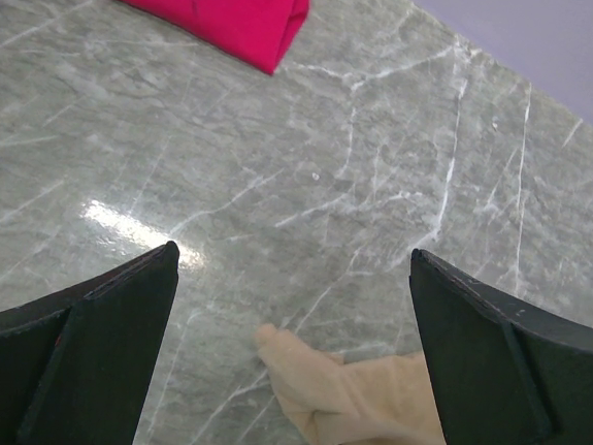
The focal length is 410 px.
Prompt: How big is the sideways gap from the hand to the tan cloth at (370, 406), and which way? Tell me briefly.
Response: From here, 6.0 cm right.

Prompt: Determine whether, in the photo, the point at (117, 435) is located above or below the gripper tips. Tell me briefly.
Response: In the photo, the point at (117, 435) is below the gripper tips.

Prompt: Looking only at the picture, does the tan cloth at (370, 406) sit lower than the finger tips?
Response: Yes.

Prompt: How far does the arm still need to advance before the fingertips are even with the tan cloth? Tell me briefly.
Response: About 1.0 cm.

